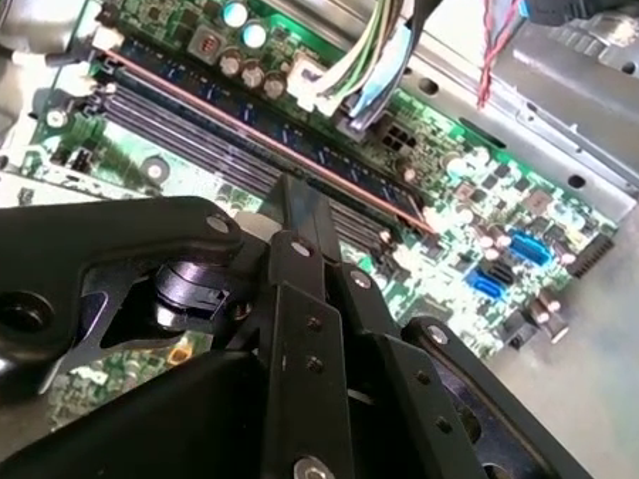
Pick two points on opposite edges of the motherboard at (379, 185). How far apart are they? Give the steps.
True span ≈ 23.4 cm
Edge pixels: (89, 65), (586, 271)
Apparent span = √((586 − 89)² + (271 − 65)²) = 538 px
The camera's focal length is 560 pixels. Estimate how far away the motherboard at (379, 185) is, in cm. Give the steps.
Depth = focal length × true span ÷ apparent span = 560 × 23.4 ÷ 538 = 24.4 cm
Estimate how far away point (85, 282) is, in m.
0.084
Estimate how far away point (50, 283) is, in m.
0.076
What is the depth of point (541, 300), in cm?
26.7
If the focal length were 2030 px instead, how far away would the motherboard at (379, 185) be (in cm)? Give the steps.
Depth = focal length × true span ÷ apparent span = 2030 × 23.4 ÷ 538 = 88.3 cm
